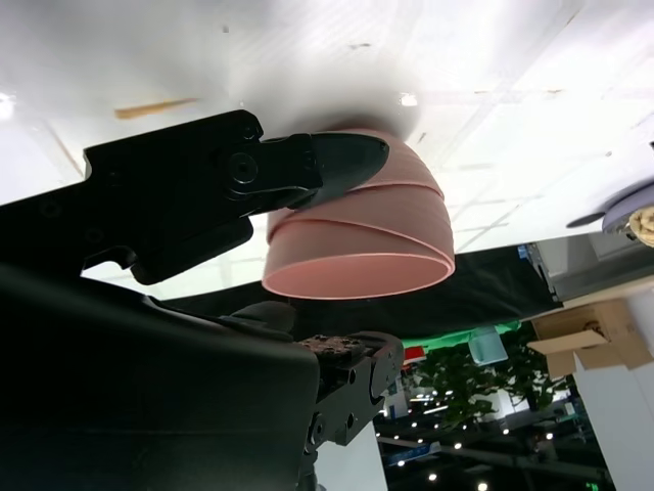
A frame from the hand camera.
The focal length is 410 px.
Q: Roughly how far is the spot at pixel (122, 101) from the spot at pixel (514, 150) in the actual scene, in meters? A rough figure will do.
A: 0.31 meters
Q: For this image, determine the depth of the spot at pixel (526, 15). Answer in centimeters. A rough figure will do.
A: 20 centimeters
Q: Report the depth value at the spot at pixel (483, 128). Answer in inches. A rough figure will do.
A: 12 inches
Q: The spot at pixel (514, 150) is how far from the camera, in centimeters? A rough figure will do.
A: 35 centimeters
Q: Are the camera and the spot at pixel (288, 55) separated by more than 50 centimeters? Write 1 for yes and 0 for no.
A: 0
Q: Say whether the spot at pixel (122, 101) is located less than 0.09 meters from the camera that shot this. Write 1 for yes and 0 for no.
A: 0
